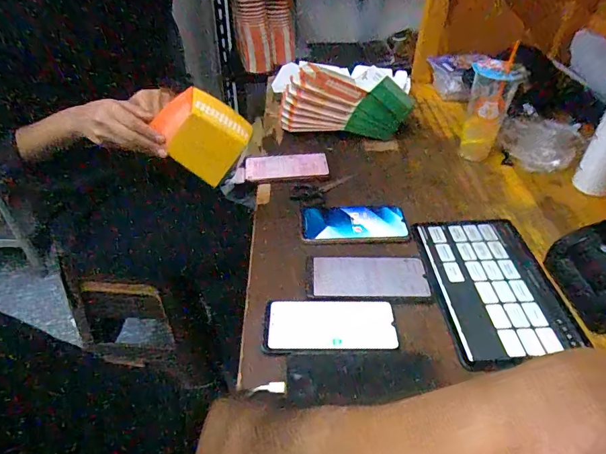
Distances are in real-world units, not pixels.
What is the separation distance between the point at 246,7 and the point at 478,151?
104.8 cm

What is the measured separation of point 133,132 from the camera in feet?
1.89

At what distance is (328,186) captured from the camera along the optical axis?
29.23 inches

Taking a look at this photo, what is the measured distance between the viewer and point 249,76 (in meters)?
1.60

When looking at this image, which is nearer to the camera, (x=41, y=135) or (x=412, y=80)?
(x=41, y=135)

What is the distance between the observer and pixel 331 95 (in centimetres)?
79.7

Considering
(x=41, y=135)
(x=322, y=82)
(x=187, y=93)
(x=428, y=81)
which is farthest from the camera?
(x=428, y=81)

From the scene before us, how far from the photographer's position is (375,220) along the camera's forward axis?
2.153ft

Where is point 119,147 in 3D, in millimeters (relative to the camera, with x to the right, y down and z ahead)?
(-263, -115, 593)

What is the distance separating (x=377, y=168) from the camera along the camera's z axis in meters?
0.76

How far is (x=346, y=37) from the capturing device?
1.70m

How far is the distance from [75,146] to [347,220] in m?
0.42

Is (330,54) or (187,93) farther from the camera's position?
(330,54)

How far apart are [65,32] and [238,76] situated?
979 mm

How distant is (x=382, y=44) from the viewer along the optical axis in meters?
1.70

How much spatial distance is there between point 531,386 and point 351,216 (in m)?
0.56

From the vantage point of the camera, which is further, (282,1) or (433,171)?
(282,1)

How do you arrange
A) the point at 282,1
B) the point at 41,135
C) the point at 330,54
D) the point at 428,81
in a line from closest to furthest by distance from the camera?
the point at 41,135, the point at 428,81, the point at 282,1, the point at 330,54

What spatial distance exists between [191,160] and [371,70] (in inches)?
17.37

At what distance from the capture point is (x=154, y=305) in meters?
0.57

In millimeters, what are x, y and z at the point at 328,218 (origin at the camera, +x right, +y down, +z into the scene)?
(40, -14, 661)

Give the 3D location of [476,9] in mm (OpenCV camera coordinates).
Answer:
(406, -508, 946)

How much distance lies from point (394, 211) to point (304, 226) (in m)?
0.15
